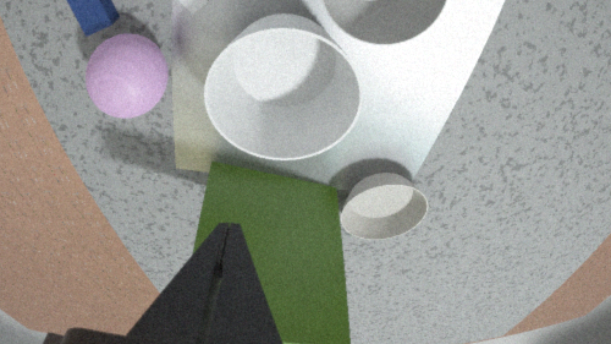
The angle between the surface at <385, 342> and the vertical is 90°.
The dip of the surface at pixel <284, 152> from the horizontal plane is 78°.
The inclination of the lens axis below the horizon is 45°.
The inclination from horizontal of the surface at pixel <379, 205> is 0°.
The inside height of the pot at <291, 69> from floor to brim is 5 centimetres.
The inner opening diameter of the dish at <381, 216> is 10 centimetres.
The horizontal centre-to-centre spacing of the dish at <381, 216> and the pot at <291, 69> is 20 centimetres.
